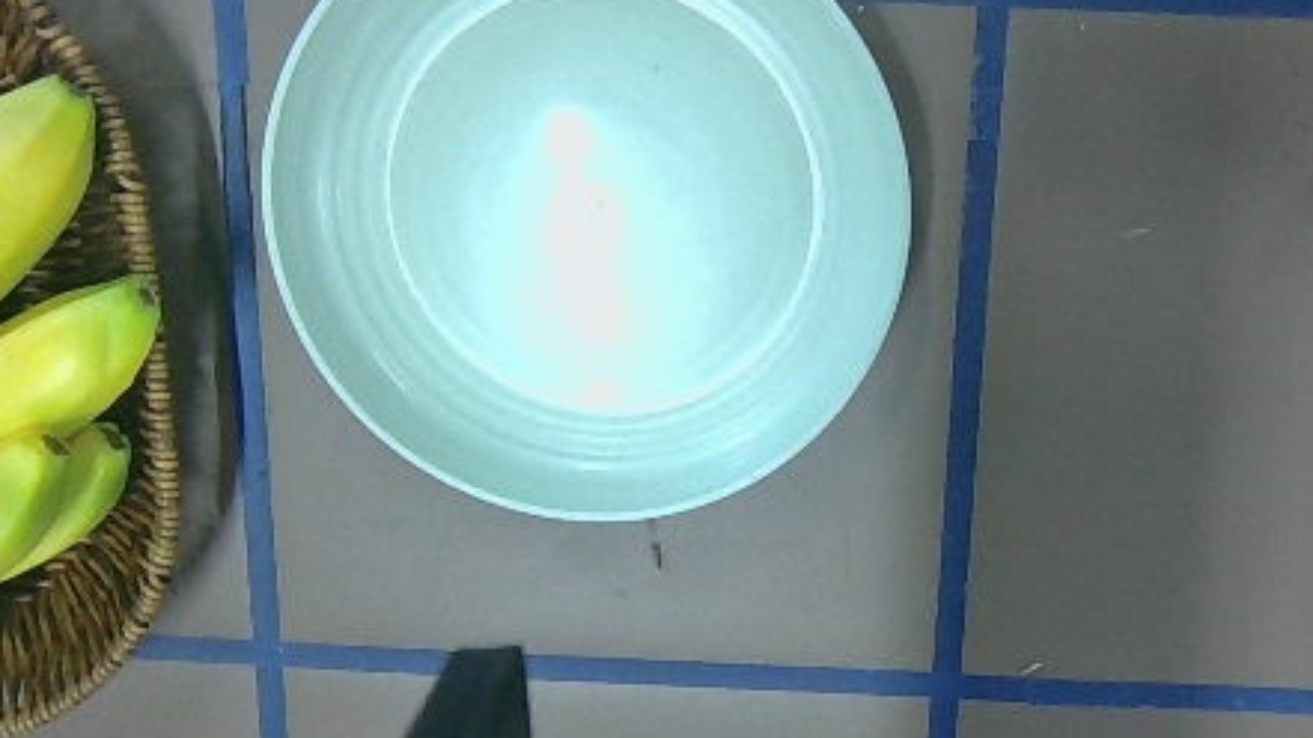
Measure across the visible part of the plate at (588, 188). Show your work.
Actual size ~ 19.6 cm
Edge pixels: (263, 197), (909, 197)
Size in the image = 909 - 263 = 646 px
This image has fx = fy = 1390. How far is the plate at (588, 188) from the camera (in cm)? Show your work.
Depth = focal length * actual size / size in the image = 1390 * 19.6 / 646 = 42.2 cm
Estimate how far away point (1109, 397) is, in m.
0.460
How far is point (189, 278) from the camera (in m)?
0.456
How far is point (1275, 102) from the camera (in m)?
0.435
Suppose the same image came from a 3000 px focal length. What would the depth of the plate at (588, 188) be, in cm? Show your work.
Depth = focal length * actual size / size in the image = 3000 * 19.6 / 646 = 91.0 cm
